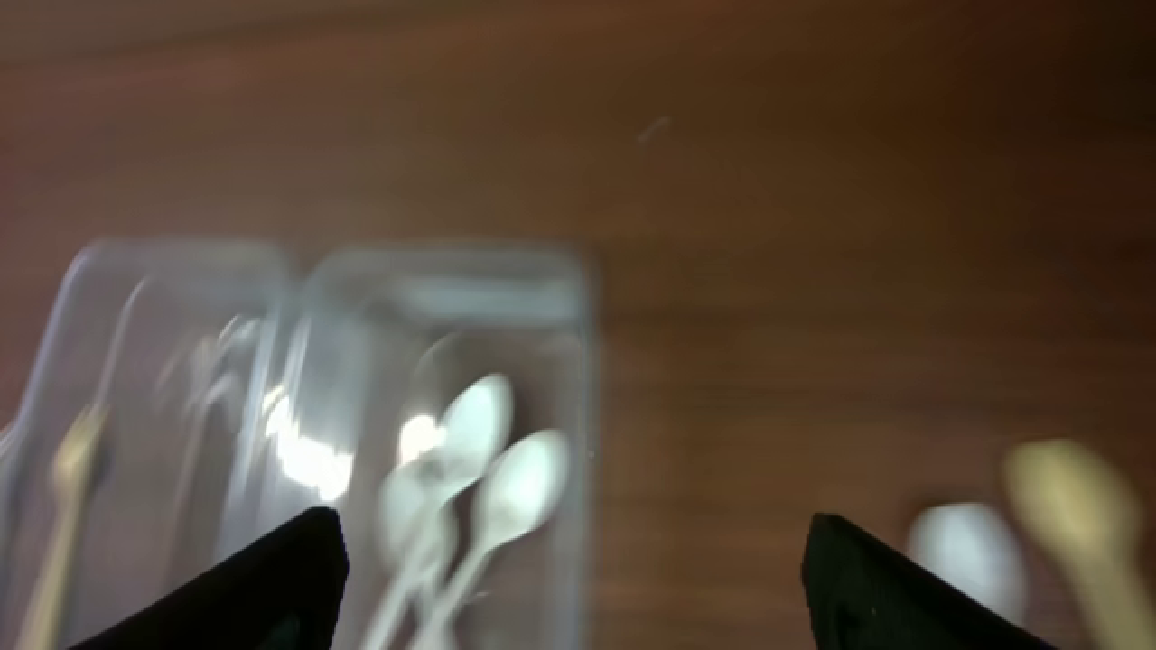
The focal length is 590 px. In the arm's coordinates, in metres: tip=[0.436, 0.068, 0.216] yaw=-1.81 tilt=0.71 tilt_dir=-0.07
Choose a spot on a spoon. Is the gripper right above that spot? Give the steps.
Spoon: pixel (1077, 506)
Going straight down, the gripper lands at: (637, 500)
Error right in the image: about 0.208 m
Error up in the image: about -0.002 m
Image right, in the arm's axes = (cos(yaw), sin(yaw)) = (cos(-1.81), sin(-1.81)) = (-0.237, -0.972)
Image up, in the arm's axes = (-sin(yaw), cos(yaw)) = (0.972, -0.237)
Move = error right * image right + error up * image up = 0.208 * (-0.237, -0.972) + (-0.002) * (0.972, -0.237) = (-0.051, -0.202) m
Target = tip + move = (0.436, 0.068) + (-0.051, -0.202) = (0.385, -0.134) m
Length of the move = sqrt((-0.051)^2 + (-0.202)^2) = 0.208 m
Lined up (within 0.02 m)? 0.208 >= 0.02, so no
